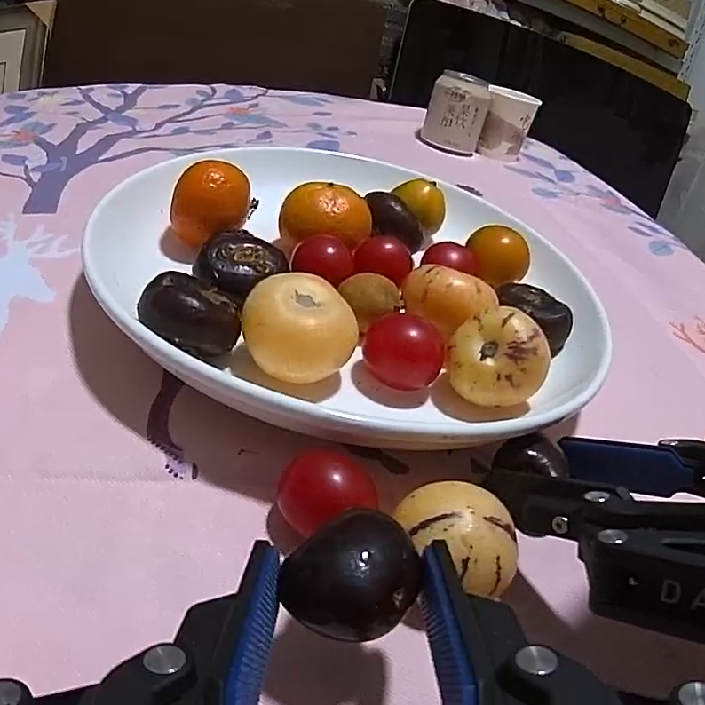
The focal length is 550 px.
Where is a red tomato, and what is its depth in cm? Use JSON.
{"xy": [326, 492], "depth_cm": 15.6}
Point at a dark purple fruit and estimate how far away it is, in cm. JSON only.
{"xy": [348, 594], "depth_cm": 10.9}
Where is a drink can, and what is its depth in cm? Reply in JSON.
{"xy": [456, 112], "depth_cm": 51.7}
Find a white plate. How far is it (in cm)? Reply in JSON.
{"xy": [357, 421], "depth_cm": 15.9}
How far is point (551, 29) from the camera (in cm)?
122.8
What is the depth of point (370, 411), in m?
0.207
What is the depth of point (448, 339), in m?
0.224
